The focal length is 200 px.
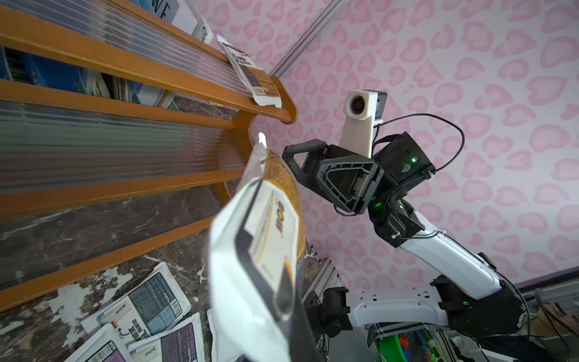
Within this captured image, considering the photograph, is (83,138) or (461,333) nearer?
(83,138)

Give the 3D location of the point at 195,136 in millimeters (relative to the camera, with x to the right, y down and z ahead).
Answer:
(-169, -79, 391)

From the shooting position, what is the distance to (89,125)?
258 mm

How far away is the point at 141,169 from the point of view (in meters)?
0.283

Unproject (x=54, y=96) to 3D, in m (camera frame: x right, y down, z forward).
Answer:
(-0.268, -0.093, 0.237)

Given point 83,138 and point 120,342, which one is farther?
point 120,342

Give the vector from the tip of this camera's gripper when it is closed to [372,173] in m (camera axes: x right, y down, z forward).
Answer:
(0.107, -0.058, 0.145)

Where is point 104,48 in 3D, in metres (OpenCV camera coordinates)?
(-0.134, -0.093, 0.152)

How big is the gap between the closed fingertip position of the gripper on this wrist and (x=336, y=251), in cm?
81.3

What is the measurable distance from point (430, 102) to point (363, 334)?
78.5cm

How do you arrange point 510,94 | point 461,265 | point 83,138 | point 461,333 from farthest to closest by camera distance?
point 510,94, point 461,333, point 461,265, point 83,138

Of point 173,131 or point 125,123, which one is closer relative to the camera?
point 125,123

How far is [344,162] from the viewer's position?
22.5 cm

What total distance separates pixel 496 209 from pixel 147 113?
908mm

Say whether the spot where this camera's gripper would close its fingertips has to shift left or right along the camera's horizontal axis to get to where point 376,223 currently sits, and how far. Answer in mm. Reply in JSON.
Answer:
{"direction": "right", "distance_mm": 154}

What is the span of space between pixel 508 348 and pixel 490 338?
0.023 metres

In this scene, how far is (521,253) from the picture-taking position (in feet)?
1.913

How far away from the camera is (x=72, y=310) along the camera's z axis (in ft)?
0.899

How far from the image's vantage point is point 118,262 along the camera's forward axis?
0.316 m

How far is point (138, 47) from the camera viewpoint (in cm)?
18.7

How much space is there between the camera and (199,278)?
0.417 m

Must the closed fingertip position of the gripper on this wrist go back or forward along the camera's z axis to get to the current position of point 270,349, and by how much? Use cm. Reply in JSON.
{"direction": "back", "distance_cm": 3.7}

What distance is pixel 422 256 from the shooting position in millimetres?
340

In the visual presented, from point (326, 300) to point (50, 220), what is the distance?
0.562 meters

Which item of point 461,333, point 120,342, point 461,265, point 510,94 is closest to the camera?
point 120,342

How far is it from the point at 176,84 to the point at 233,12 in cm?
50.3

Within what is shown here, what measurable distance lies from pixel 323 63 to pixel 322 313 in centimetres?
78.5
